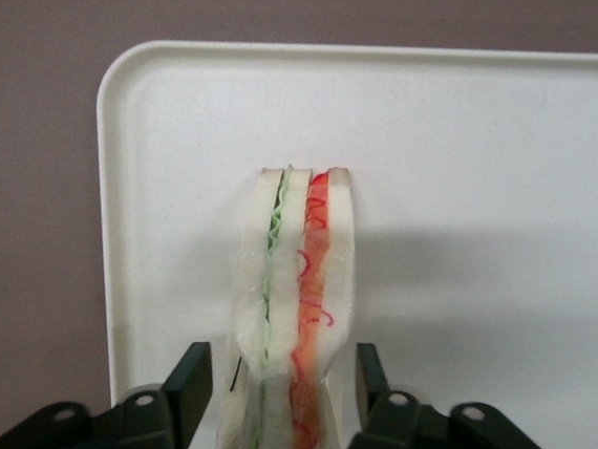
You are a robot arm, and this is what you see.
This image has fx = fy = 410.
Prompt: How far is the tray @ (x=481, y=182) from me, looking through this camera (inches)? Digits only.
Response: 9

Prompt: What distance separates the sandwich @ (x=297, y=277) from the camera (inches)? Digits only.
Response: 6

Prompt: Is the spot at (x=100, y=297) nearer than 20 inches to the camera or not? Yes or no?
Response: yes

Prompt: What's the distance to the spot at (x=124, y=210) from the camera position (inches)? Digits only.
Response: 9

Prompt: I want to know how far the spot at (x=392, y=285) is from the camera. [inches] Digits only.
Response: 9

Prompt: Given 12 inches, is the spot at (x=183, y=239) nearer the camera than that? Yes or no?
Response: yes

